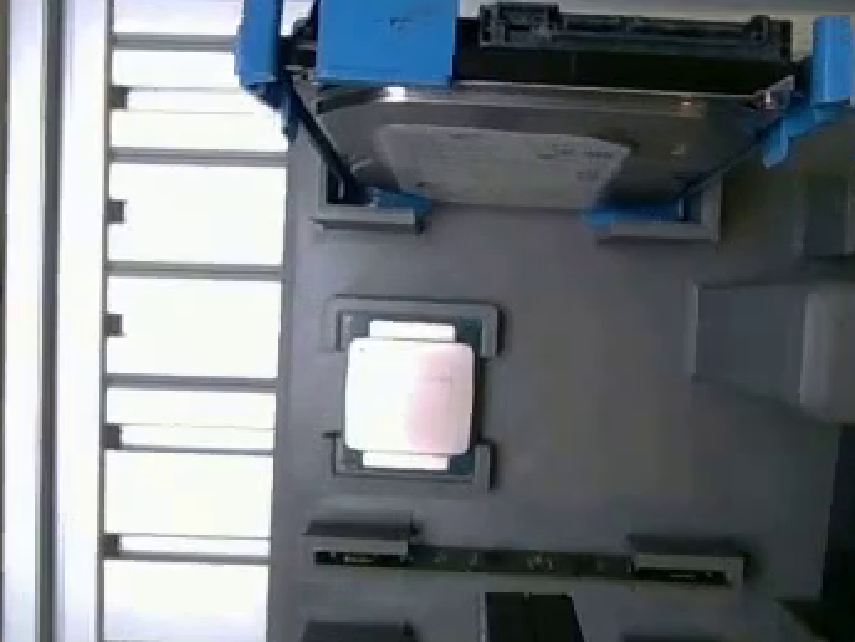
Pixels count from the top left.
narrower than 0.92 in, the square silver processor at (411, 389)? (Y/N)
N
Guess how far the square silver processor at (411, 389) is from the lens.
Around 12.8 in.
